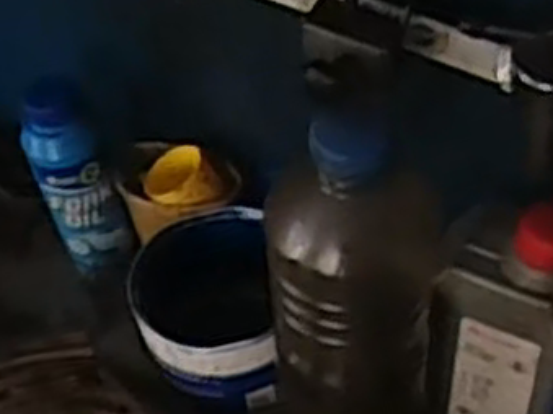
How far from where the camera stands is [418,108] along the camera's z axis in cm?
56.8

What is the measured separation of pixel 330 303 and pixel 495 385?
0.150 metres

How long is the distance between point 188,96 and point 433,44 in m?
0.228

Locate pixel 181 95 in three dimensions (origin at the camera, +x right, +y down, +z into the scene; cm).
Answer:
(-5.9, -6.9, 71.8)

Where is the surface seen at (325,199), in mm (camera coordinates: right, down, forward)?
(20, -3, 477)

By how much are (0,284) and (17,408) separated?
5.51 inches

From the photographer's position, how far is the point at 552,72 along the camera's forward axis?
50.8cm

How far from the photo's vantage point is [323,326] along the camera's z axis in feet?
1.690

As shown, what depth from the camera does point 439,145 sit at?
1.866 feet

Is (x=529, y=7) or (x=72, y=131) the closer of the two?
(x=529, y=7)

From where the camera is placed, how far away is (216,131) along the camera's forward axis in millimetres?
709

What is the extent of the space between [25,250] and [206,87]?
184 millimetres

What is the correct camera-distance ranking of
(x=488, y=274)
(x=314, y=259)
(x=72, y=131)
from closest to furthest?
(x=314, y=259)
(x=488, y=274)
(x=72, y=131)

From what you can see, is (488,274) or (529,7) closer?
(529,7)

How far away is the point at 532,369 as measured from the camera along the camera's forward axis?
1.919ft

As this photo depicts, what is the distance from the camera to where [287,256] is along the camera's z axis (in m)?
0.486

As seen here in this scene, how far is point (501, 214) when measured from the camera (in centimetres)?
56.8

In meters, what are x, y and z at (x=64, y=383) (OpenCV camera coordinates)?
(-0.126, 0.105, 0.690)

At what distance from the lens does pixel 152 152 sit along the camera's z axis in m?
0.722

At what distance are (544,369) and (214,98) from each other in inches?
9.94

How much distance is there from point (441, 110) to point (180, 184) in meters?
0.179

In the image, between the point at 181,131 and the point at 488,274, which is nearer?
the point at 488,274

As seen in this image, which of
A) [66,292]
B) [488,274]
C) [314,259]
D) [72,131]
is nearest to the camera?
[314,259]
